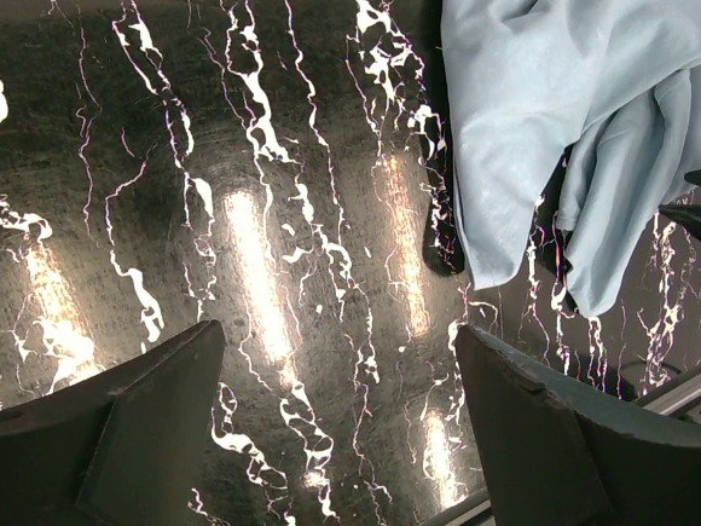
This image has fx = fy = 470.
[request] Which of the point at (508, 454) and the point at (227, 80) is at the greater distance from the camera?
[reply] The point at (227, 80)
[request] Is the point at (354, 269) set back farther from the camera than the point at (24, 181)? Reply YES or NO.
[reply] YES
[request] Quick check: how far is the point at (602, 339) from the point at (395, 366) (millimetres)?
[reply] 276 millimeters
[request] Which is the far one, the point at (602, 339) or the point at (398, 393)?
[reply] The point at (602, 339)
